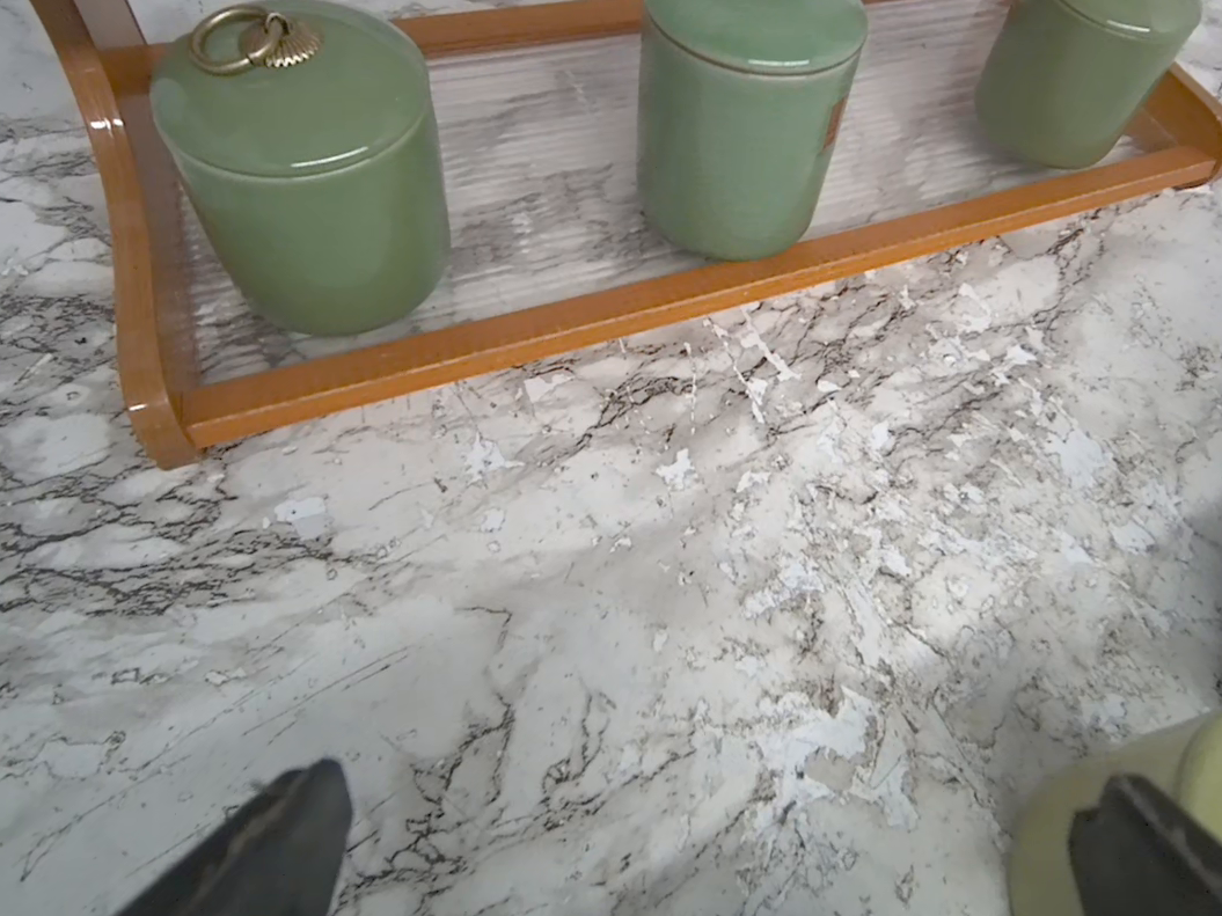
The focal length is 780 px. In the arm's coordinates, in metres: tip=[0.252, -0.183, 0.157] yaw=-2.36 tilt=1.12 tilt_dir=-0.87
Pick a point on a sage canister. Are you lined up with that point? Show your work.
Sage canister: pixel (751, 31)
Going straight down, the gripper lands at: (619, 906)
Error right in the picture ≈ 0.023 m
Error up in the picture ≈ 0.219 m
Picture right, in the arm's axes = (cos(yaw), sin(yaw)) = (cos(-2.36), sin(-2.36)) = (-0.710, -0.704)
Picture up, in the arm's axes = (-sin(yaw), cos(yaw)) = (0.704, -0.710)
Move = error right × picture right + error up × picture up = 0.023 × (-0.710, -0.704) + 0.219 × (0.704, -0.710) = (0.138, -0.172) m
Target = tip + move = (0.252, -0.183) + (0.138, -0.172) = (0.390, -0.355) m
Length of the move = √(0.138² + (-0.172)²) = 0.221 m
Lined up (within 0.02 m)? 0.221 ≥ 0.02, so no
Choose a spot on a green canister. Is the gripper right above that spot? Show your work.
Green canister: pixel (295, 123)
Going straight down, the gripper lands at: (619, 906)
Error right in the picture ≈ -0.107 m
Error up in the picture ≈ 0.164 m
Picture right, in the arm's axes = (cos(yaw), sin(yaw)) = (cos(-2.36), sin(-2.36)) = (-0.710, -0.704)
Picture up, in the arm's axes = (-sin(yaw), cos(yaw)) = (0.704, -0.710)
Move = error right × picture right + error up × picture up = -0.107 × (-0.710, -0.704) + 0.164 × (0.704, -0.710) = (0.191, -0.041) m
Target = tip + move = (0.252, -0.183) + (0.191, -0.041) = (0.443, -0.224) m
Length of the move = √(0.191² + (-0.041)²) = 0.195 m
Lined up (within 0.02 m)? 0.195 ≥ 0.02, so no
